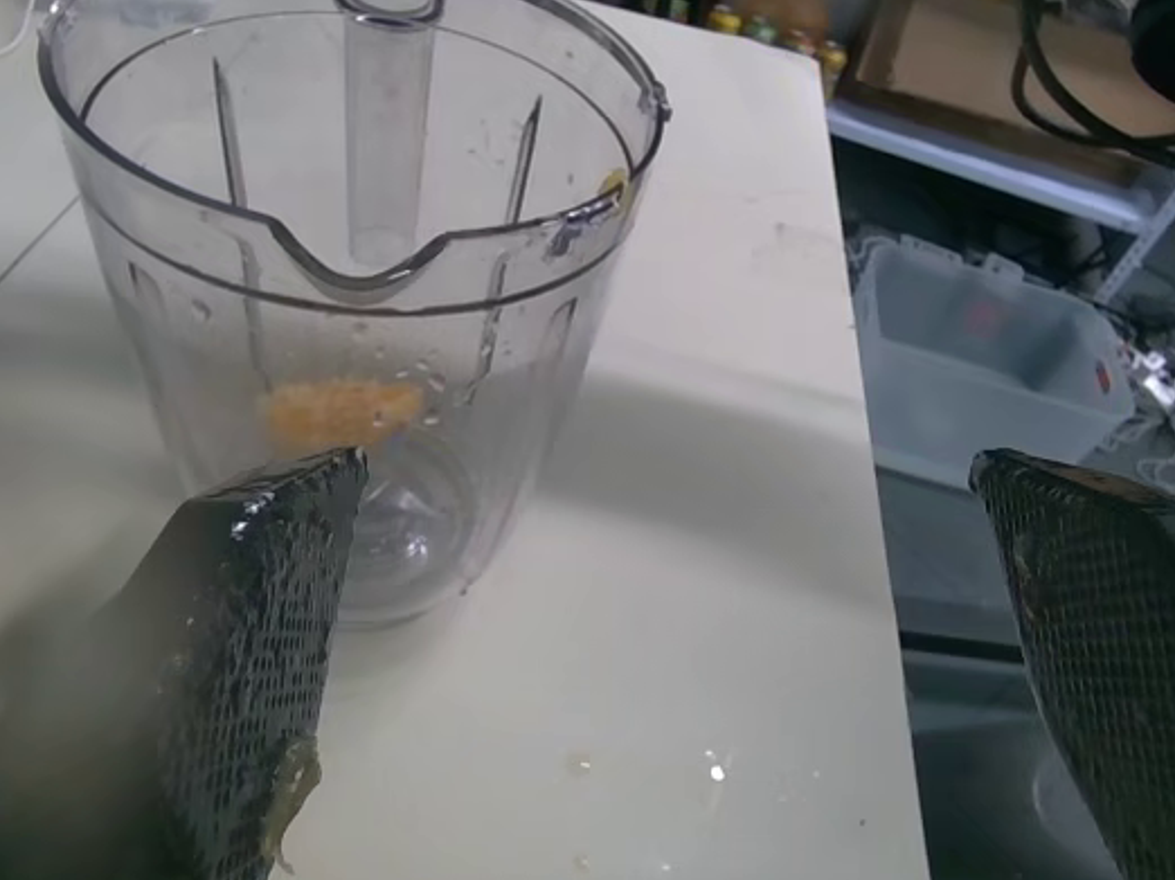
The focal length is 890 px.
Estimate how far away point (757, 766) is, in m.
0.282
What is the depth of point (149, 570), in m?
0.065
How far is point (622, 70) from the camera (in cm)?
20.7
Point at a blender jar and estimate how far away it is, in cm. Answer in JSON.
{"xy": [361, 156], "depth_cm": 25.7}
